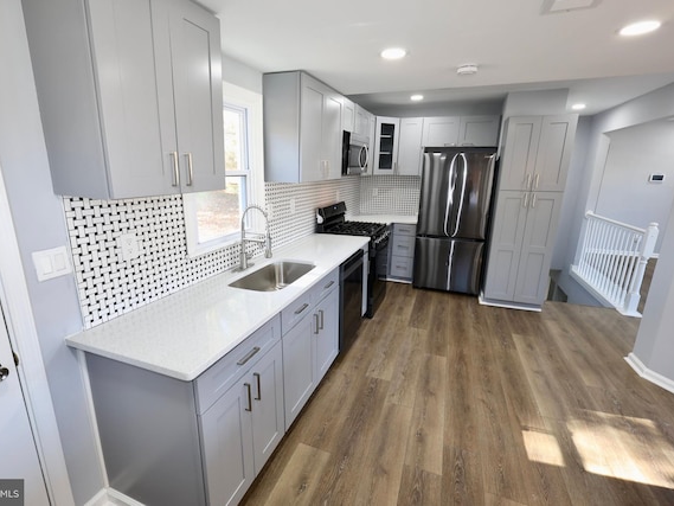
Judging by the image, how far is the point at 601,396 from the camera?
255cm

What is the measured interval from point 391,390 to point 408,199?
3.35 metres

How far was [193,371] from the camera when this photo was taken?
3.71 ft

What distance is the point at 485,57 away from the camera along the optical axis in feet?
7.06

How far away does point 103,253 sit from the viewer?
1.41 metres

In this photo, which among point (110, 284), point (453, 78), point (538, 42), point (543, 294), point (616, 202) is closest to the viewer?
point (110, 284)

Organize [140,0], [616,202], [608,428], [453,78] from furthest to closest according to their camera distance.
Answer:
1. [616,202]
2. [453,78]
3. [608,428]
4. [140,0]

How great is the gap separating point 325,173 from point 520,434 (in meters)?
2.42

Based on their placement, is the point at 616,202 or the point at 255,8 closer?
the point at 255,8

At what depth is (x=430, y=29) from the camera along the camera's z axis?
1.71 m

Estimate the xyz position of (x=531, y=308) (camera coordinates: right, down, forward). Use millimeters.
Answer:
(2289, 659, 4057)

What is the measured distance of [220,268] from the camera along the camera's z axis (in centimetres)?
221

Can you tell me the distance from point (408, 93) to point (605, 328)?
3365mm

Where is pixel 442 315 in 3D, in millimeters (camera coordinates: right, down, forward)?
(1185, 712, 3833)

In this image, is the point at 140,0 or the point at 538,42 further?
the point at 538,42

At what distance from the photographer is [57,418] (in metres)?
1.30

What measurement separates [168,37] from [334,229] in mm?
2594

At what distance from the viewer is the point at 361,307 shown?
3347mm

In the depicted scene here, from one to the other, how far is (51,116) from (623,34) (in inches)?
105

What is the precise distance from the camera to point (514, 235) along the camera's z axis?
390cm

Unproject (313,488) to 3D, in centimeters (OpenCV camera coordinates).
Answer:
(-13, 122, 171)

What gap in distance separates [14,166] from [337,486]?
199cm
